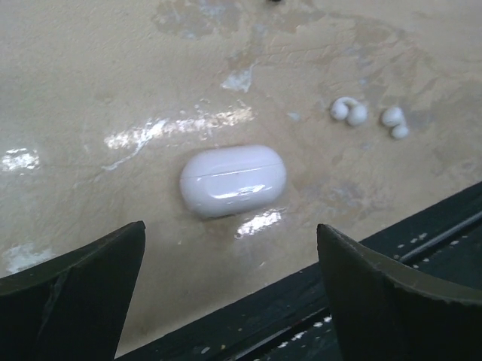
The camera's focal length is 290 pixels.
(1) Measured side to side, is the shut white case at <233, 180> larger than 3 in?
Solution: no
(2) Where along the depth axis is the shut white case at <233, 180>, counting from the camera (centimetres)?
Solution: 16.9 cm, roughly.
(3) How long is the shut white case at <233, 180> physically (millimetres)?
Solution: It's about 66 mm long.
